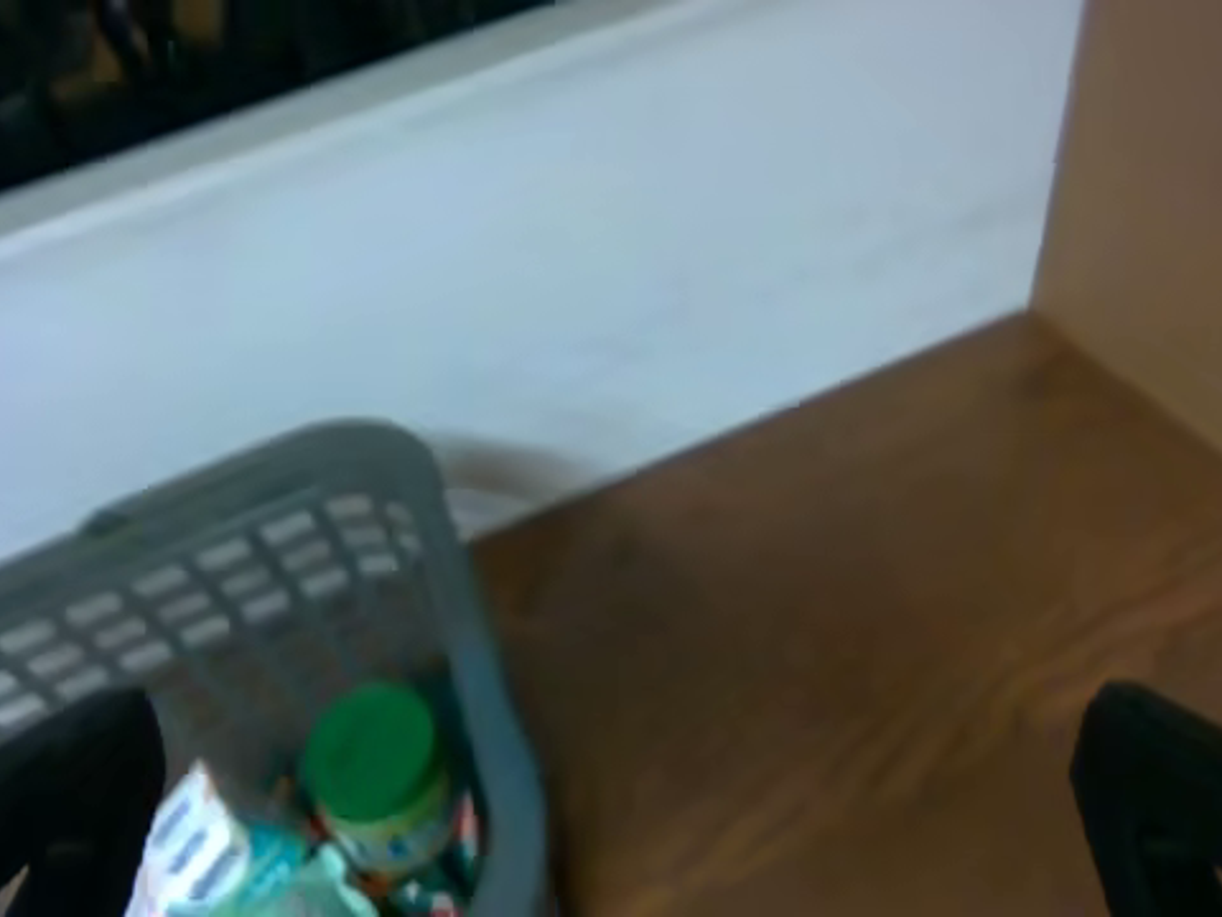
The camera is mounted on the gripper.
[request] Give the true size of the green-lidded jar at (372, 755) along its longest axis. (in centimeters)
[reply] Best guess, 10 centimeters.
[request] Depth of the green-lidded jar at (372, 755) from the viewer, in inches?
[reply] Its depth is about 16 inches.
